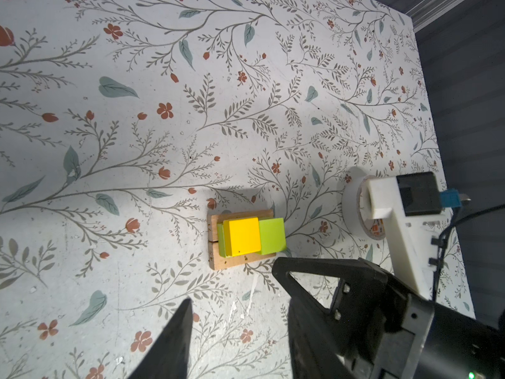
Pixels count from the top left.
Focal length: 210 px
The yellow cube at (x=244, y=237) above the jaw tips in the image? Yes.
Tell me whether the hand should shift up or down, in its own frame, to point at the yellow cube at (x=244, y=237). For pointing at the yellow cube at (x=244, y=237), the required vertical shift in the gripper frame is down.
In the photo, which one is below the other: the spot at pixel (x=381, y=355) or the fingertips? In the photo, the spot at pixel (x=381, y=355) is below the fingertips.
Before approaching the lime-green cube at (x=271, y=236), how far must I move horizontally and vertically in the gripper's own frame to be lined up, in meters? Move the gripper 0.033 meters to the right and 0.042 meters down.
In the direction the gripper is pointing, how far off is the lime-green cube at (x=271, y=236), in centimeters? Estimated 10.3 centimeters.
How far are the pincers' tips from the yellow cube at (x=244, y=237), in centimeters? That's about 9.9 centimeters.
